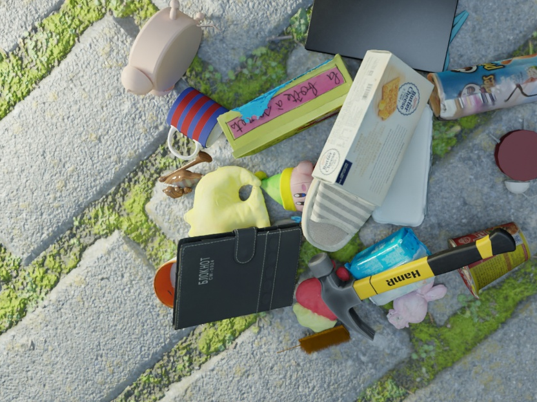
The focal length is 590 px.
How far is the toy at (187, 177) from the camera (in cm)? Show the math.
Edges: (163, 191), (212, 159)
True size ≈ 10.1 cm
Size in the image = sqrt((212 - 163)^2 + (191 - 159)^2) = 59 px
Distance from the camera = focal length * true size / size in the image = 590 * 10.1 / 59 = 101.0 cm
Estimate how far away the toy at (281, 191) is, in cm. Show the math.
Edges: (255, 174), (312, 174)
True size ≈ 9.6 cm
Size in the image = 312 - 255 = 57 px
Distance from the camera = focal length * true size / size in the image = 590 * 9.6 / 57 = 99.4 cm
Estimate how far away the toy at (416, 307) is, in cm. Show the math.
Edges: (389, 322), (446, 287)
True size ≈ 11.4 cm
Size in the image = sqrt((446 - 389)^2 + (322 - 287)^2) = 67 px
Distance from the camera = focal length * true size / size in the image = 590 * 11.4 / 67 = 100.4 cm
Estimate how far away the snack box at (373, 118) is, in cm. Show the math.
Edges: (403, 62), (346, 191)
True size ≈ 21.0 cm
Size in the image = sqrt((403 - 346)^2 + (191 - 62)^2) = 141 px
Distance from the camera = focal length * true size / size in the image = 590 * 21.0 / 141 = 87.9 cm
